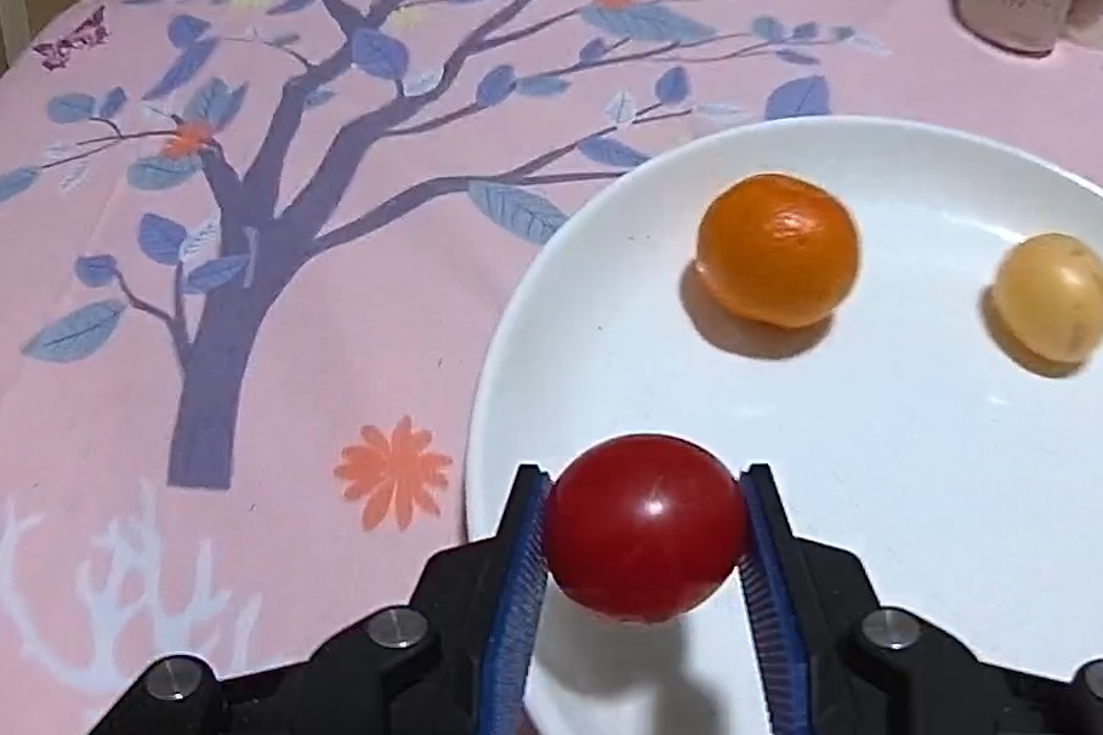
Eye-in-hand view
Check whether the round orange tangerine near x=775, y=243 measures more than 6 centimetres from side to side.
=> no
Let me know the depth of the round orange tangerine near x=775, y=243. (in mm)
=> 197
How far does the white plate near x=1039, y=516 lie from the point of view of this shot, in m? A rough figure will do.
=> 0.19
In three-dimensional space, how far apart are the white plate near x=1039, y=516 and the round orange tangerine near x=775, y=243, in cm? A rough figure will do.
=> 11
